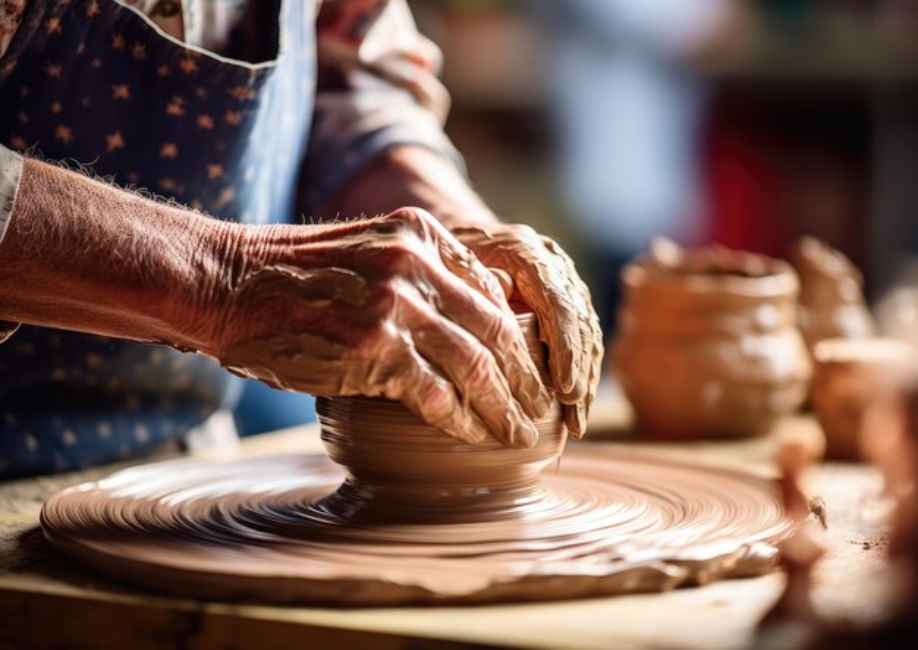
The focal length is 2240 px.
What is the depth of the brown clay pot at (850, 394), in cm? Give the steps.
Edge pixels: (859, 338), (859, 459)
Physical size ≈ 6.7 cm
Apparent size = 459 - 338 = 121 px
Distance = focal length · physical size / apparent size = 2240 · 6.7 / 121 = 124.0 cm
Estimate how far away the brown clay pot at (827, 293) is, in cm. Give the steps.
Edge pixels: (811, 236), (837, 338)
Physical size ≈ 6.7 cm
Apparent size = √((837 - 811)² + (338 - 236)²) = 105 px
Distance = focal length · physical size / apparent size = 2240 · 6.7 / 105 = 142.9 cm
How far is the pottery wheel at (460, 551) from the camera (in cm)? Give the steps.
Edge pixels: (46, 537), (789, 518)
Physical size ≈ 31.2 cm
Apparent size = √((789 - 46)² + (537 - 518)²) = 743 px
Distance = focal length · physical size / apparent size = 2240 · 31.2 / 743 = 94.1 cm
